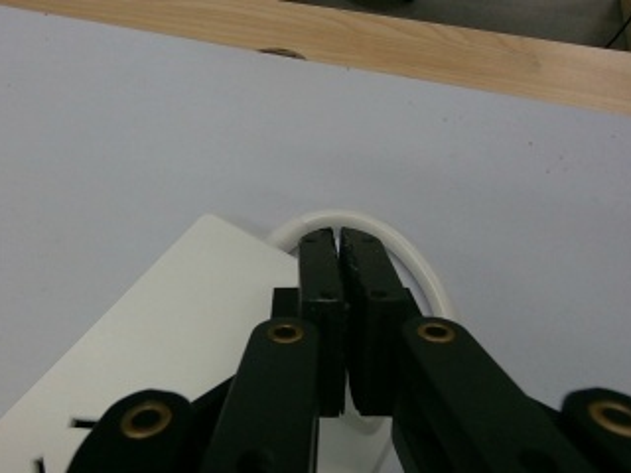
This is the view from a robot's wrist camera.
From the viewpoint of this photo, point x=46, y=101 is 21.9 cm away.
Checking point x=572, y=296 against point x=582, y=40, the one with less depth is point x=572, y=296.
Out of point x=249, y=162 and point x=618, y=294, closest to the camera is point x=618, y=294.
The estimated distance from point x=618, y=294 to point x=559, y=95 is 14.7 cm.
